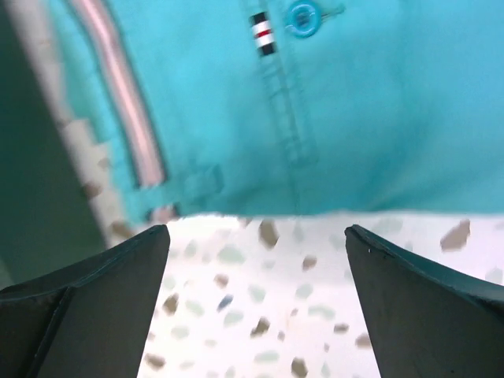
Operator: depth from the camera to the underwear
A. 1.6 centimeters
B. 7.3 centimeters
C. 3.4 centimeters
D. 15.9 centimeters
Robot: D
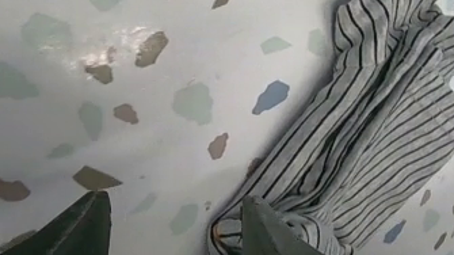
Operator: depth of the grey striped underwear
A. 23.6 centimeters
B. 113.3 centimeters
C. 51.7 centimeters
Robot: A
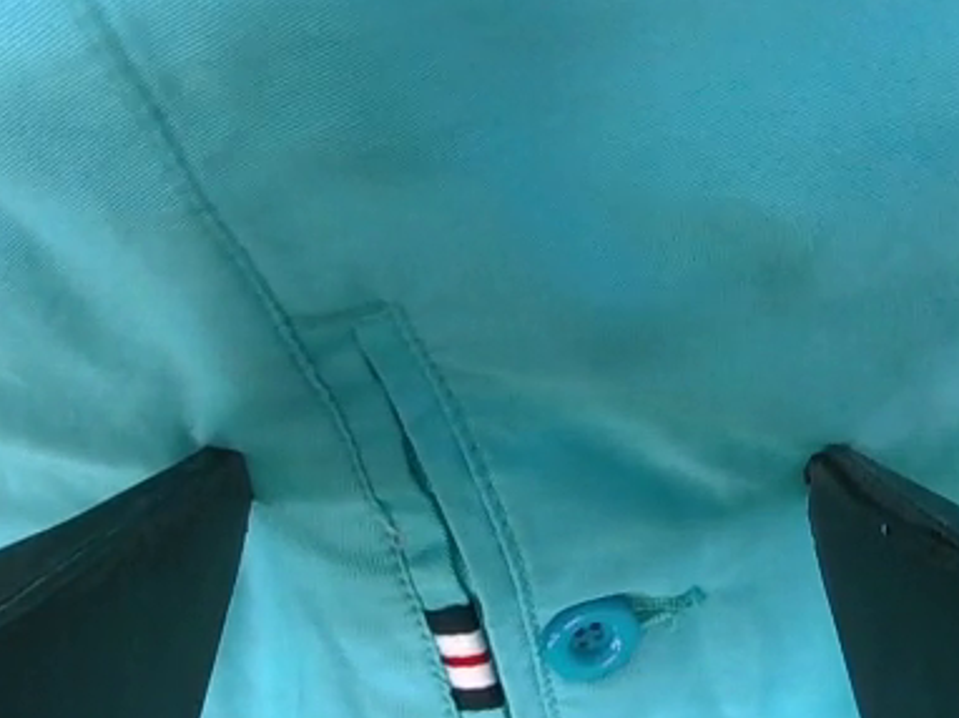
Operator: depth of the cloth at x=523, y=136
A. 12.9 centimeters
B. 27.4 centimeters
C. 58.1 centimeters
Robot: A
